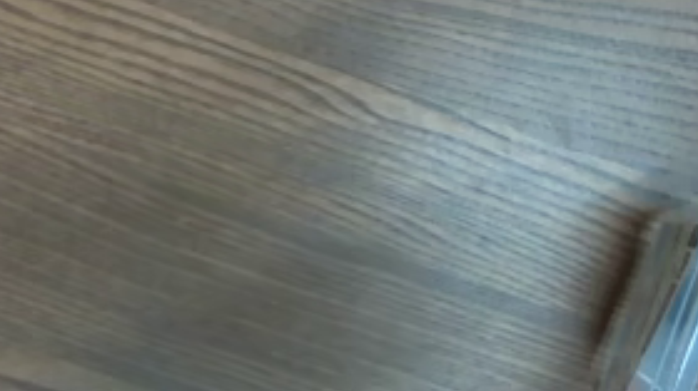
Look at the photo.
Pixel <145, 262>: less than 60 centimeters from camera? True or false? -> True.
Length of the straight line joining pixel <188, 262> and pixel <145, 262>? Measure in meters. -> Roughly 0.018 meters.
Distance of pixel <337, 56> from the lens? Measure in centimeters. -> Roughly 36.7 centimeters.
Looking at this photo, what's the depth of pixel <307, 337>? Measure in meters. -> Roughly 0.370 meters.
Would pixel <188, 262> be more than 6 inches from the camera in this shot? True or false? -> True.
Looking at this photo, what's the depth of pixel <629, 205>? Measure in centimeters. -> Roughly 36.7 centimeters.
